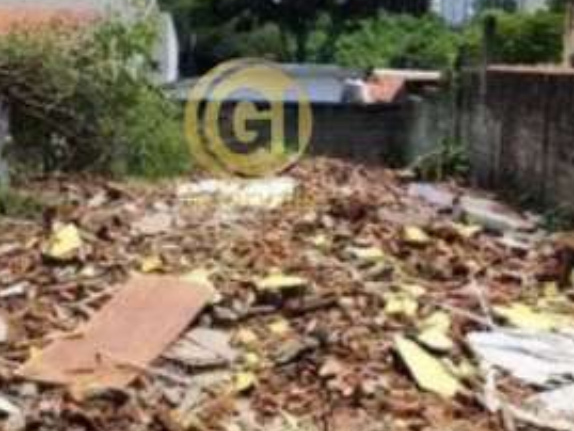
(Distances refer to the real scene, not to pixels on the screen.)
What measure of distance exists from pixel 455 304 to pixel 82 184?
5.45 metres

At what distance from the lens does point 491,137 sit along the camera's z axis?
39.7ft

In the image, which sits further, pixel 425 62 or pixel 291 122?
pixel 425 62

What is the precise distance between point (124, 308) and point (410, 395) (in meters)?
1.97

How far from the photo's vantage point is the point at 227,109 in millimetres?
15739

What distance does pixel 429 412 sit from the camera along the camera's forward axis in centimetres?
417

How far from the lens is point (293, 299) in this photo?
5.74 metres

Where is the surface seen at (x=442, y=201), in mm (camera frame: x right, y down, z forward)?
(1855, -183, 10305)

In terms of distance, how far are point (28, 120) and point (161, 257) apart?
4.54 meters

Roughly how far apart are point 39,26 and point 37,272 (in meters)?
5.20

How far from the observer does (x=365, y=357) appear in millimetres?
4842

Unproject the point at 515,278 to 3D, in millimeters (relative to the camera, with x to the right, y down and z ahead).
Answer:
(1725, 462, 6617)

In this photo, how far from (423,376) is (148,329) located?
163 centimetres

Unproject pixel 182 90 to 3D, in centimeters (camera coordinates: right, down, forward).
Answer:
(-208, -249, 1673)

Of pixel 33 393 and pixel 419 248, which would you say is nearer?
pixel 33 393

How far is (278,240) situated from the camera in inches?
291

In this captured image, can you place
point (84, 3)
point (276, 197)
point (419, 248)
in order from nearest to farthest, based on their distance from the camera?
1. point (419, 248)
2. point (276, 197)
3. point (84, 3)

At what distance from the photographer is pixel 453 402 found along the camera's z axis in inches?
173

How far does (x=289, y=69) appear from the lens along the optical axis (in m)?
22.0

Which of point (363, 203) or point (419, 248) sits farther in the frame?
point (363, 203)

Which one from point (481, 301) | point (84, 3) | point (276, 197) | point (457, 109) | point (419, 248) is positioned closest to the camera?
point (481, 301)

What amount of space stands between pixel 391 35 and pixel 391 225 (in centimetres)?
2195

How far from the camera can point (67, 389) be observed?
4176mm
